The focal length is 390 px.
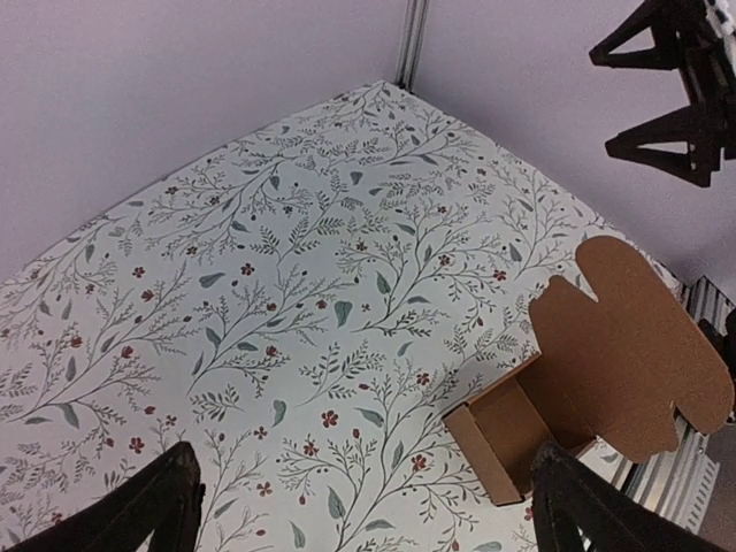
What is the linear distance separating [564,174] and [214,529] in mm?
760

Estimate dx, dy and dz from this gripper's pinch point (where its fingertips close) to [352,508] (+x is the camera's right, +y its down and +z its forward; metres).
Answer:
(-0.011, 0.164, 0.217)

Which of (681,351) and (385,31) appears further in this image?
(385,31)

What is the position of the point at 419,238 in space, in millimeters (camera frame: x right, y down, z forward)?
(71, -40, 507)

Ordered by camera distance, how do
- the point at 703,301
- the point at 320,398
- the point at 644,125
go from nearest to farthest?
the point at 644,125
the point at 320,398
the point at 703,301

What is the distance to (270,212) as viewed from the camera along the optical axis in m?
0.509

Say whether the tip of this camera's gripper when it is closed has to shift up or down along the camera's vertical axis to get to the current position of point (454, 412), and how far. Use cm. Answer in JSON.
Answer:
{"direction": "down", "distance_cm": 7.9}

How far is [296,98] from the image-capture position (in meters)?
0.638

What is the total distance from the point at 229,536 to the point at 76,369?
0.247m

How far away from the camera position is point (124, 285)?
1.371 ft

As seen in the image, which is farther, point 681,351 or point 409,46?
point 409,46

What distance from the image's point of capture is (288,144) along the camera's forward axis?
59.9 centimetres

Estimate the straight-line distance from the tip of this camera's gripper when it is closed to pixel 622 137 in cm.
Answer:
24.5

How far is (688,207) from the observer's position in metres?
0.499

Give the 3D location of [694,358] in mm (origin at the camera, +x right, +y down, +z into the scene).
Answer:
(225, 61, 198)

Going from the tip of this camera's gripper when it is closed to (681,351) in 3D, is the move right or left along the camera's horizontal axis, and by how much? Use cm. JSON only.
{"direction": "right", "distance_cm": 21.9}

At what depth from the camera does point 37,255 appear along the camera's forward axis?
0.424 metres

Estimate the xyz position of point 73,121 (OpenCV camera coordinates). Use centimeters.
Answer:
(-36.1, -18.3, 36.9)

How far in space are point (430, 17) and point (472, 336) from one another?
63.3cm

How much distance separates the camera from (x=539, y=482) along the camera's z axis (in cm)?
8.7

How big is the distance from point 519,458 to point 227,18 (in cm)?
64.4

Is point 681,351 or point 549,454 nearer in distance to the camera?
point 549,454

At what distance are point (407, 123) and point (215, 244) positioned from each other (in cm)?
40.5

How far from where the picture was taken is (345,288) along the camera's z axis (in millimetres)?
451

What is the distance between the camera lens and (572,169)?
643mm

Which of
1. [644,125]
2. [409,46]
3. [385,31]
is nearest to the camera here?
[644,125]

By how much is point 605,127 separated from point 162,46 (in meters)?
0.683
